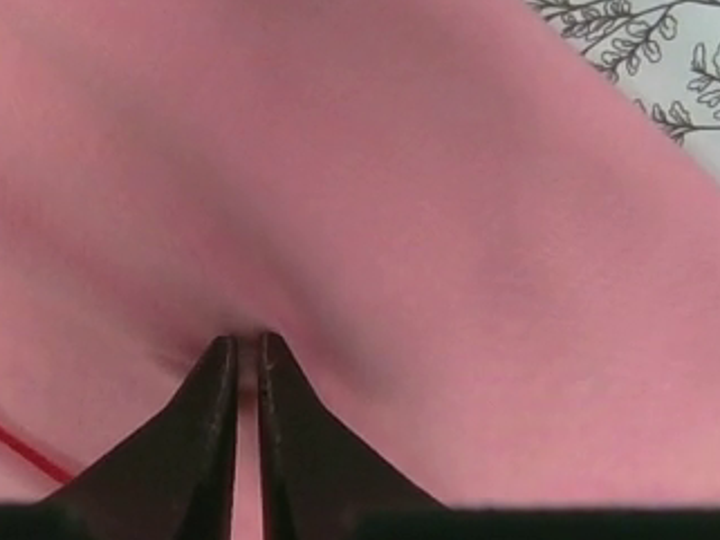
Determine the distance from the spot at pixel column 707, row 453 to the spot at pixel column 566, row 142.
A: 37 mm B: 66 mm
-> B
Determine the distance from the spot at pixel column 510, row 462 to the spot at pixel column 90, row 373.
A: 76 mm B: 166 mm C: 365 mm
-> A
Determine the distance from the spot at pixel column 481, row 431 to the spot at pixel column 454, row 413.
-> 6 mm
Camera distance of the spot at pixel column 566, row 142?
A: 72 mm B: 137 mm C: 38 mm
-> B
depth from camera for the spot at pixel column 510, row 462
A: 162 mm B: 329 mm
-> A
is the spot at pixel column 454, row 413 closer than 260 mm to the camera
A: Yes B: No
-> A
